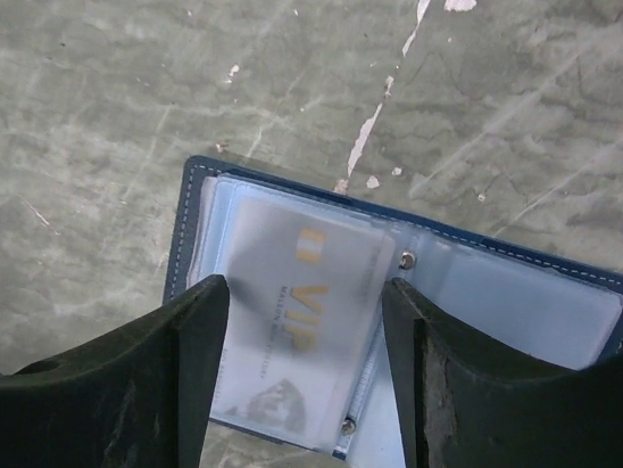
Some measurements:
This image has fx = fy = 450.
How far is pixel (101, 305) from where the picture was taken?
18.2 centimetres

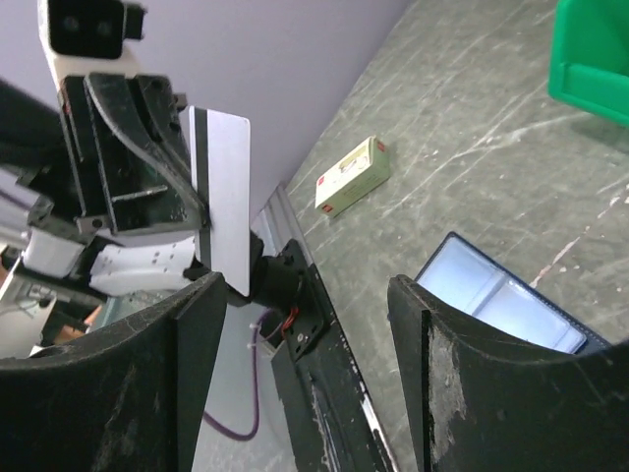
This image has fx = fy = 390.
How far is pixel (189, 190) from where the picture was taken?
20.3 centimetres

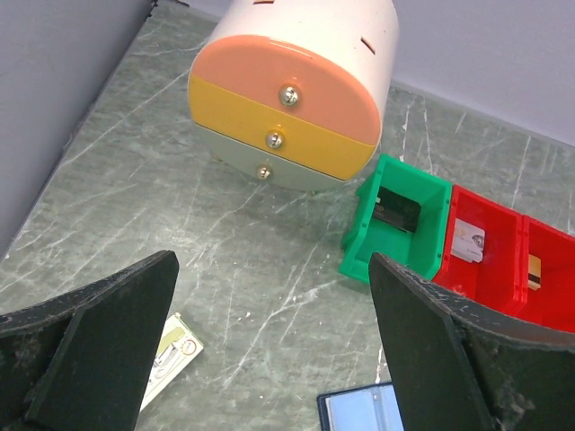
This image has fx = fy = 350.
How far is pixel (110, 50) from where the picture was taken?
56.5 centimetres

